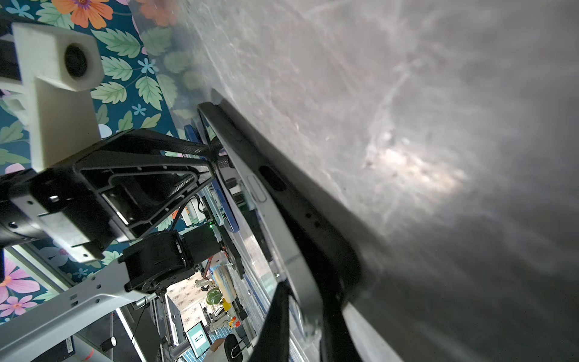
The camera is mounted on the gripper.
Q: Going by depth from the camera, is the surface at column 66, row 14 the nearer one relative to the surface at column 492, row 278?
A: no
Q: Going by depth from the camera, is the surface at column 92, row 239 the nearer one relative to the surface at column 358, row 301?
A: no
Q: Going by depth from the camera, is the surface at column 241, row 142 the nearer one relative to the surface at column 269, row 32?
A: no
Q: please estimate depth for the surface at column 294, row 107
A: The camera is 0.068m from the surface at column 294, row 107.
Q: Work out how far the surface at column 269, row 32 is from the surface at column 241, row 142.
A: I'd say 0.055m.
